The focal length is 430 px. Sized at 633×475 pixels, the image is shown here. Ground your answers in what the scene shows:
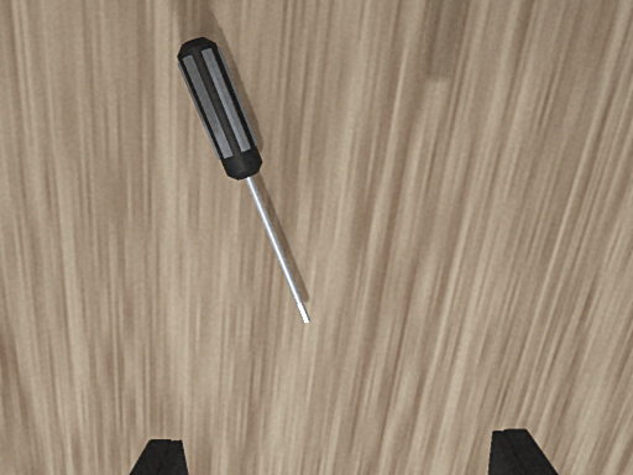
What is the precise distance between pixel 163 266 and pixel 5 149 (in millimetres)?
78

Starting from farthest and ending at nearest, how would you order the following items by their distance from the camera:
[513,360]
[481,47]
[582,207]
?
[513,360] > [582,207] > [481,47]

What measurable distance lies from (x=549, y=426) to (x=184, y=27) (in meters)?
0.252

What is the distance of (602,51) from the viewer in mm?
167

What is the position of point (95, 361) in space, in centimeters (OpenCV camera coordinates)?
(-10.6, 6.0, 20.8)

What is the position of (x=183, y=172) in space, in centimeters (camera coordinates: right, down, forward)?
(-5.5, -2.7, 18.0)

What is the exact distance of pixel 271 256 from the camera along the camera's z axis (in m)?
0.192

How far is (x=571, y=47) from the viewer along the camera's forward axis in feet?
0.546

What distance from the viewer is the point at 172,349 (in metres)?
0.206

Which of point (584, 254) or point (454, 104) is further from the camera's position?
point (584, 254)

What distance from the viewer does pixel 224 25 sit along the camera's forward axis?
0.163m

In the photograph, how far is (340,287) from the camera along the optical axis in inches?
7.76

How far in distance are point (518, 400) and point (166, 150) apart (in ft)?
0.674

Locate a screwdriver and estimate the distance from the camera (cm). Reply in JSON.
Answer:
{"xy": [229, 131], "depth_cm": 16.0}

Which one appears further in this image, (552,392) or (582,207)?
(552,392)

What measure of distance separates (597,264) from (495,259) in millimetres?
47

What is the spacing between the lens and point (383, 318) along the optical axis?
202 millimetres

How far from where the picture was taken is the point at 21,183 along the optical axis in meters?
0.180
